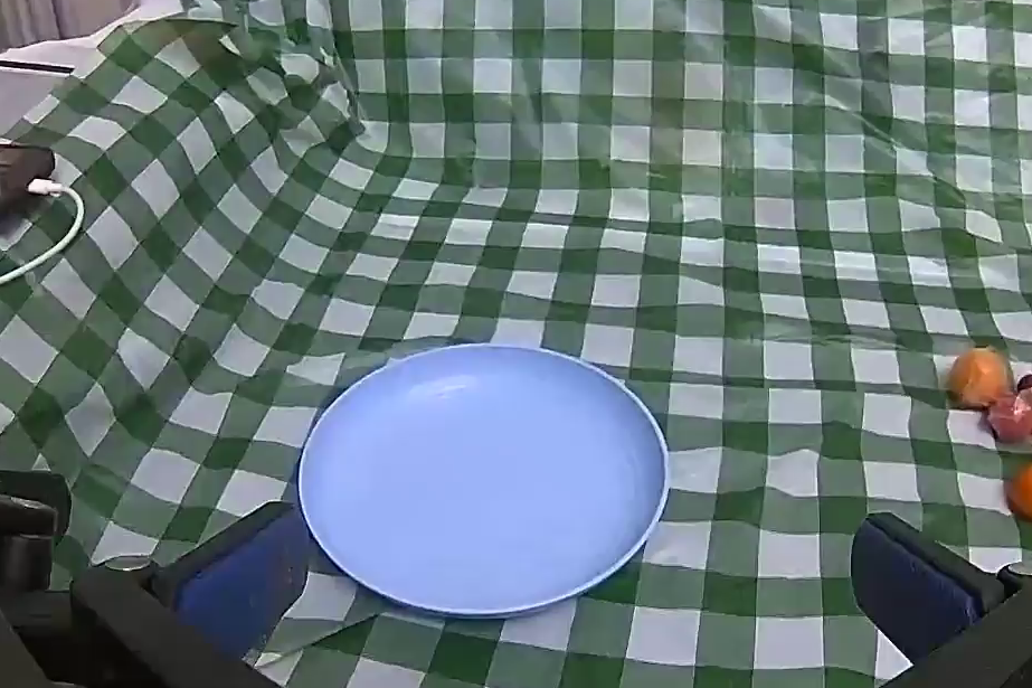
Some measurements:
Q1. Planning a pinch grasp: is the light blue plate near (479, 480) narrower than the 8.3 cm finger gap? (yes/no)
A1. No

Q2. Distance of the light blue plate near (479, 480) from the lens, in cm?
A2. 46.1 cm

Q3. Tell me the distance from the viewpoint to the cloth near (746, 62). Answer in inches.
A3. 27.4 in

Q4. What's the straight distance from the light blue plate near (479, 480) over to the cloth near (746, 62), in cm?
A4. 43.9 cm

